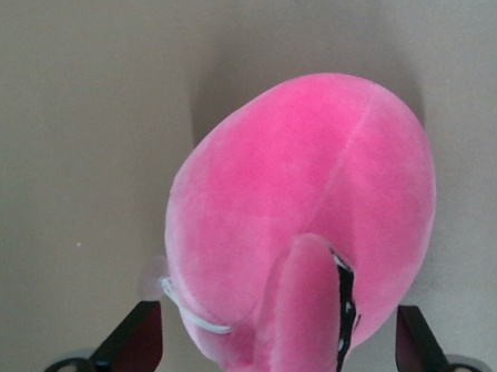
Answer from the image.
Depth aside, aligning with the toy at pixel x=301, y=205 needs a move of 0 inches right and 2 inches up.
The depth of the toy is 7 inches.
